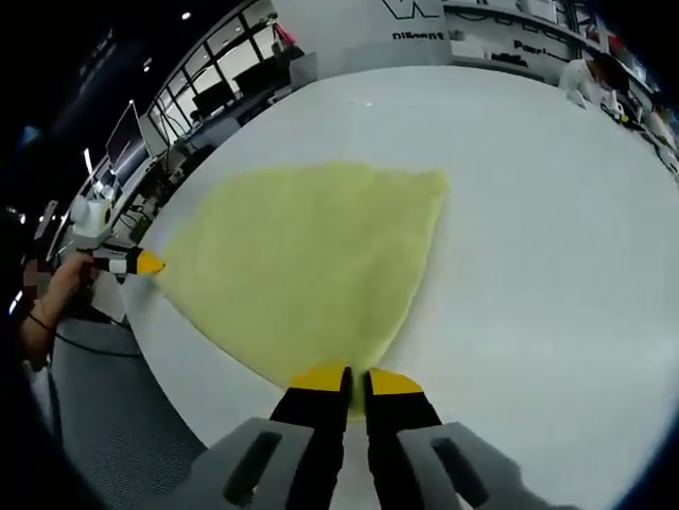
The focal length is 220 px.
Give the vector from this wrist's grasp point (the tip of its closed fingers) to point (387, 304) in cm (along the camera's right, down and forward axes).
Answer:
(1.0, -3.2, 0.5)

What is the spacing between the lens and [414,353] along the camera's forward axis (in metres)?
0.120

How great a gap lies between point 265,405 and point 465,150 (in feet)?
1.018

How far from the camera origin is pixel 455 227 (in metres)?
0.158

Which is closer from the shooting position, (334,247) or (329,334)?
(329,334)

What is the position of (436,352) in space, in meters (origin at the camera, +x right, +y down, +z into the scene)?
(0.049, 0.050, 0.117)

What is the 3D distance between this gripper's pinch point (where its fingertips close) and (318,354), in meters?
0.032

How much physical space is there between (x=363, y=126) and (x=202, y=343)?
359 millimetres

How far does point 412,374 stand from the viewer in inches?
4.48

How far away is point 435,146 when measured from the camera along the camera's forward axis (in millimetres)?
227

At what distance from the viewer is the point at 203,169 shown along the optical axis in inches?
19.04

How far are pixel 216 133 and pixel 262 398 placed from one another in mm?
2517

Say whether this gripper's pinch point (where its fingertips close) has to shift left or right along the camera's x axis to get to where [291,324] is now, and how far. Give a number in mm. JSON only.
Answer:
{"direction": "left", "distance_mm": 53}

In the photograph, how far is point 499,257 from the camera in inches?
5.31

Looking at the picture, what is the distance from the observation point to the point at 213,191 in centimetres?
34.1

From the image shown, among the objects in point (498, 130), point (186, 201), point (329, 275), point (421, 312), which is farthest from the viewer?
point (186, 201)

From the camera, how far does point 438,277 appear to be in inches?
5.55

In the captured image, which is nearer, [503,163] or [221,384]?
[221,384]

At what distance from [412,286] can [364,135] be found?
0.817ft

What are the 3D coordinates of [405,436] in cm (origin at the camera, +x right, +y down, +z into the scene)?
(1.6, 5.2, 5.3)

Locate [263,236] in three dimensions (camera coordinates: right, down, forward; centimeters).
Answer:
(-8.6, -2.9, 20.5)

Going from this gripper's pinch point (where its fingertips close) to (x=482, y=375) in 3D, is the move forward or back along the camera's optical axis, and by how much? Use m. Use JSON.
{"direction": "back", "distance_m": 0.027}

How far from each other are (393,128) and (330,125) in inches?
5.05

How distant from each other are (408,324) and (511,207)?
0.137m

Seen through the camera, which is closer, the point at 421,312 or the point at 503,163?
the point at 421,312

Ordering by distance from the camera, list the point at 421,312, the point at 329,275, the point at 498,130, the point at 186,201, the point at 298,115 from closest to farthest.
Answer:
the point at 421,312, the point at 329,275, the point at 498,130, the point at 186,201, the point at 298,115

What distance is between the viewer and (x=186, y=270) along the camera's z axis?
22.7cm
